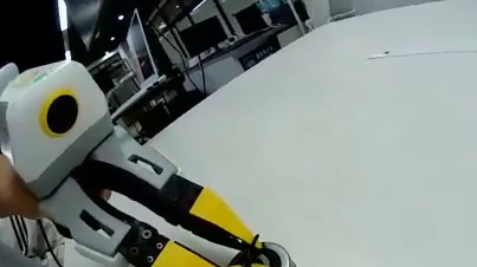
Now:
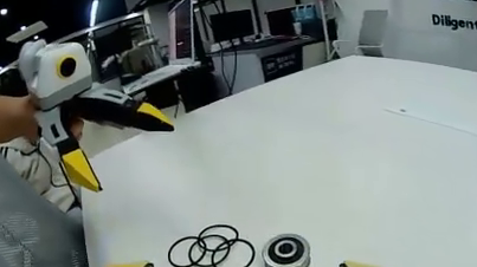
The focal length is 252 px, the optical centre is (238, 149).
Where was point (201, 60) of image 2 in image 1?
[167, 74]
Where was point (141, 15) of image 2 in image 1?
[116, 53]
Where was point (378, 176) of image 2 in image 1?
[379, 130]
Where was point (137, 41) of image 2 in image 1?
[119, 79]
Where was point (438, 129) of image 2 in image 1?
[435, 58]
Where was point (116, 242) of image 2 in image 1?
out of view
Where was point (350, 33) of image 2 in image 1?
[320, 8]
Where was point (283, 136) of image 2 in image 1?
[258, 121]
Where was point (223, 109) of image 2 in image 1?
[201, 112]
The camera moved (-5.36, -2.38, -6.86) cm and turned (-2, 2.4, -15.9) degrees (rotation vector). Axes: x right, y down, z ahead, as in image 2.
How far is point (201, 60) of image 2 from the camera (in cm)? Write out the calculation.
Same point in image 1: (167, 74)
Lens distortion: too large to triangulate
Depth: about 82.7 cm
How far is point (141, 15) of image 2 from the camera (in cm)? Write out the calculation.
Same point in image 1: (116, 53)
Lens distortion: too large to triangulate
Depth: about 415.1 cm
